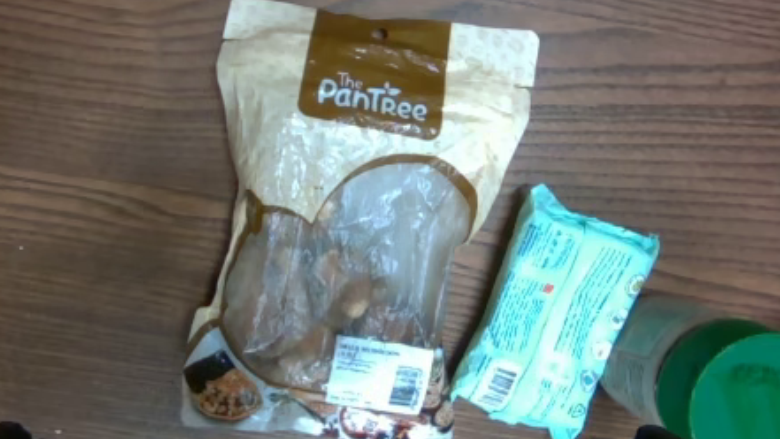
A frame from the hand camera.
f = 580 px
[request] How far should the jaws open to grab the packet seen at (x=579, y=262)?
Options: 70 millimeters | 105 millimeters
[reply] 70 millimeters
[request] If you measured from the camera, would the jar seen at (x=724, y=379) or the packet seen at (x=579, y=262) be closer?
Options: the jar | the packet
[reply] the jar
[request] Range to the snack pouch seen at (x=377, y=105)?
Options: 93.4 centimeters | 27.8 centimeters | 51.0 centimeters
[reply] 27.8 centimeters
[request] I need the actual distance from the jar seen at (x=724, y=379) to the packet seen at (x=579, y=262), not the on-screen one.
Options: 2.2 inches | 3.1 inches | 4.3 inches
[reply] 3.1 inches
